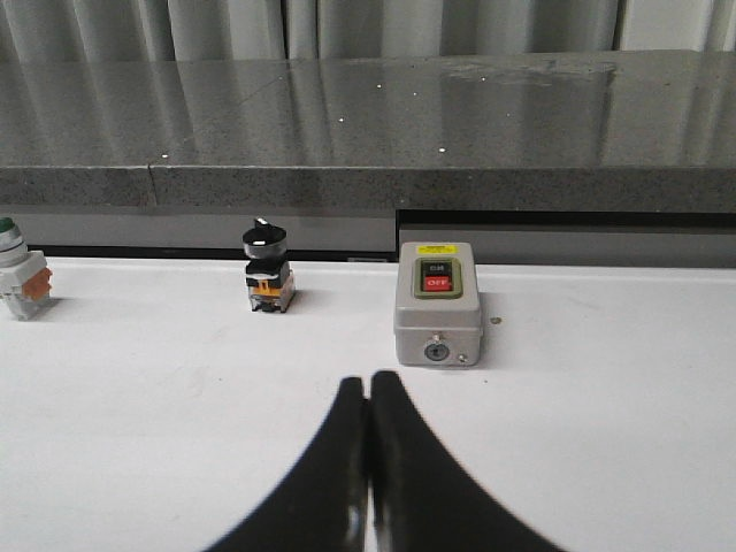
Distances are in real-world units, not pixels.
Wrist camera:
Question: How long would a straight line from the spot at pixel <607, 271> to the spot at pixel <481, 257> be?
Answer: 110 mm

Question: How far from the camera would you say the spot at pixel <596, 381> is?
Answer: 379 mm

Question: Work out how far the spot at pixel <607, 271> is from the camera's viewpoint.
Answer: 503 mm

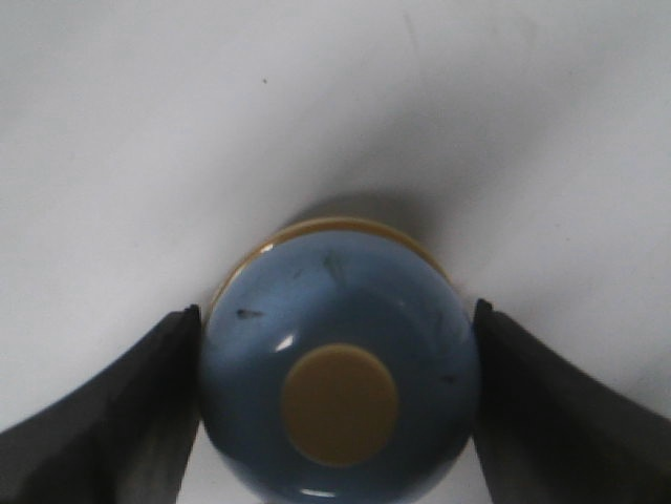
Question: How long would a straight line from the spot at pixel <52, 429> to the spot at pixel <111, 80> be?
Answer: 107 mm

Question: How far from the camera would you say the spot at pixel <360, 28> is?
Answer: 149 mm

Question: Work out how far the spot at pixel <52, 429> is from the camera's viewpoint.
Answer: 70 mm

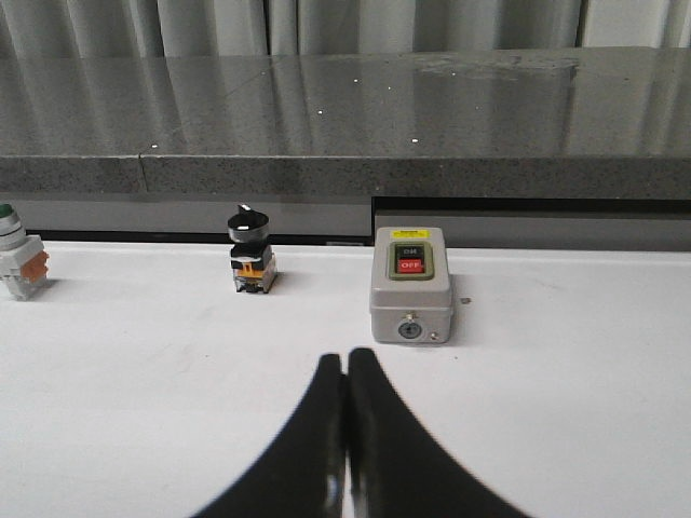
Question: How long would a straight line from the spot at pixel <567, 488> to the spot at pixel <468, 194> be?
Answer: 267 mm

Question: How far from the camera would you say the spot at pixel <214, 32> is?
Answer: 1088 mm

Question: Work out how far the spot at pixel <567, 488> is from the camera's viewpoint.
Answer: 286 mm

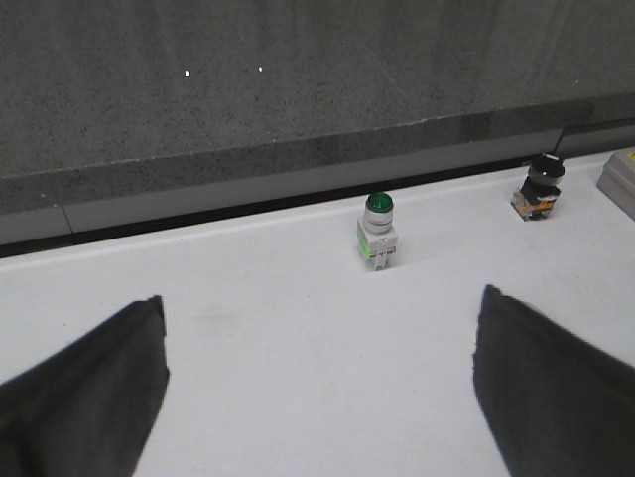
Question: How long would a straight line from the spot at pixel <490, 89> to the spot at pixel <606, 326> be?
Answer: 282 mm

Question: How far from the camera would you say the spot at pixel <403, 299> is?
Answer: 465 mm

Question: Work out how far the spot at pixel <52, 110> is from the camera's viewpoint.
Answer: 505 mm

